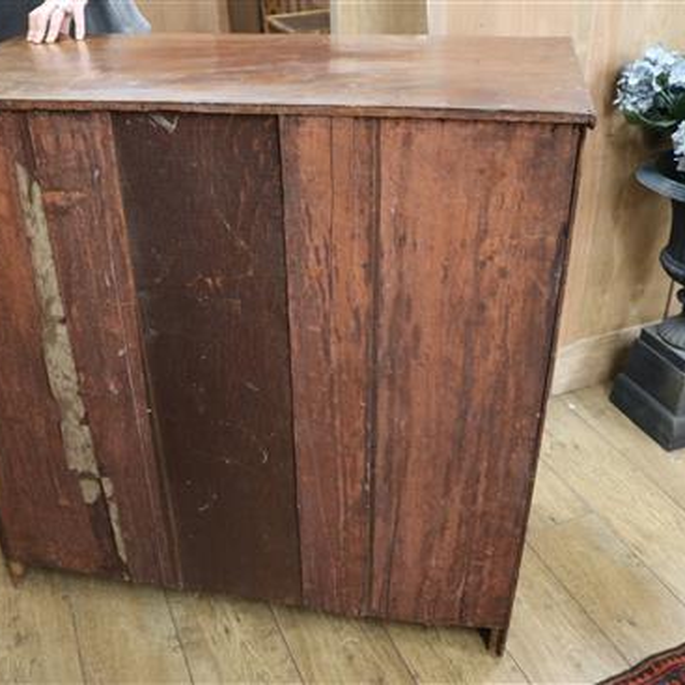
How far off is the wooden plank @ (267, 79) from the vertical wood plank @ (461, 359)? I need it in cm.
56 centimetres
What is the depth value of the wooden chest of drawers @ (252, 305)? I need it in cm.
209 centimetres
Where along the depth axis is the wooden plank @ (267, 79), counting from the camera? I need it in cm.
204 centimetres
